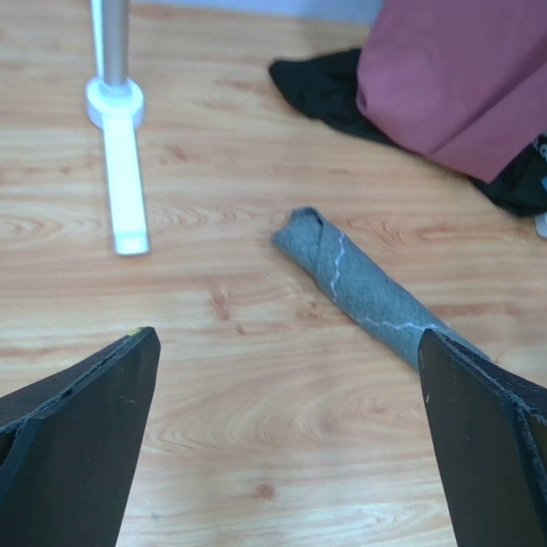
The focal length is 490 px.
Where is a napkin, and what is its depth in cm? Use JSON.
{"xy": [357, 279], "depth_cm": 47.7}
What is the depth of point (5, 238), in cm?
45.4
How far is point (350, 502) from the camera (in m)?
0.421
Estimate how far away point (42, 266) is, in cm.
45.0
